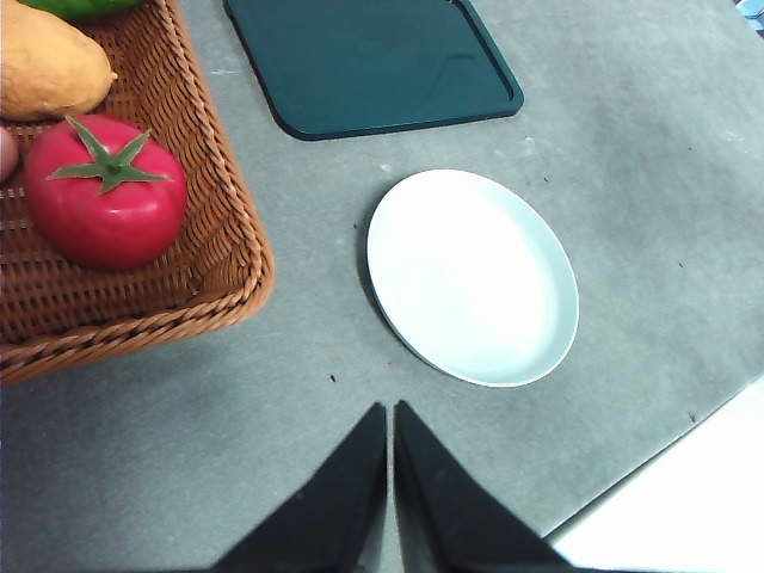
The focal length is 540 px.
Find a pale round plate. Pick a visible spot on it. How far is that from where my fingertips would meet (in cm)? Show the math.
Where the fingertips would meet: pixel (395, 417), depth ~ 12.3 cm
Pale round plate: pixel (470, 277), depth ~ 43.8 cm
Ahead = object depth - fingertip depth = 43.8 - 12.3 = 31.5 cm
Right of the fingertips ~ 6.4 cm
Down from the fingertips ~ -3.7 cm
Distance = sqrt(ahead**2 + right**2 + down**2) = sqrt(31.5**2 + 6.4**2 + (-3.7)**2) = 32.4 cm
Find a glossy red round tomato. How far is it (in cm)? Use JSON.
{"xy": [106, 192], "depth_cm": 27.0}
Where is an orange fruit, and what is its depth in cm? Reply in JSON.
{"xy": [48, 67], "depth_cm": 30.5}
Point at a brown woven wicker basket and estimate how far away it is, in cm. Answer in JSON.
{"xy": [226, 258], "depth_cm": 32.2}
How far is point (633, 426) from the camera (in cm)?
44.3
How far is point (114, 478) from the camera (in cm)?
29.0
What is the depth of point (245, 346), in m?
0.347
